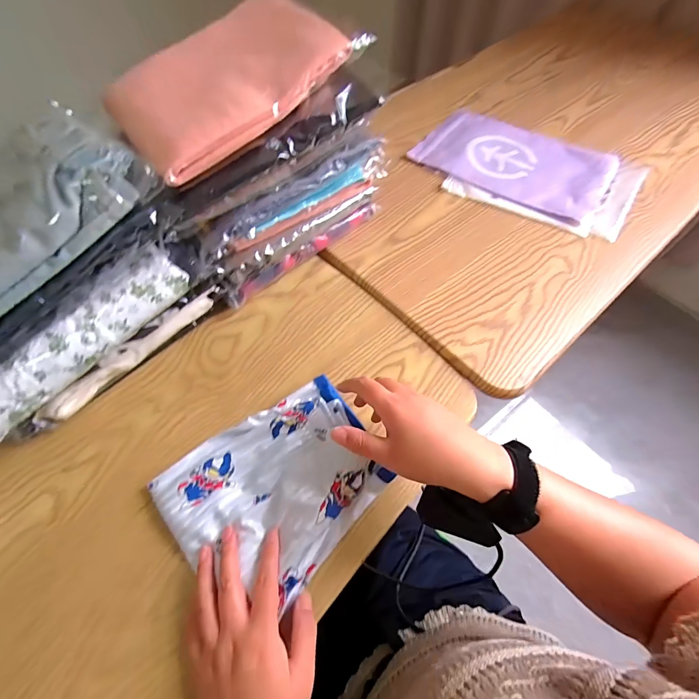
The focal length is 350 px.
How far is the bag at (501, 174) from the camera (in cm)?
61.6
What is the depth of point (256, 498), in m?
0.314
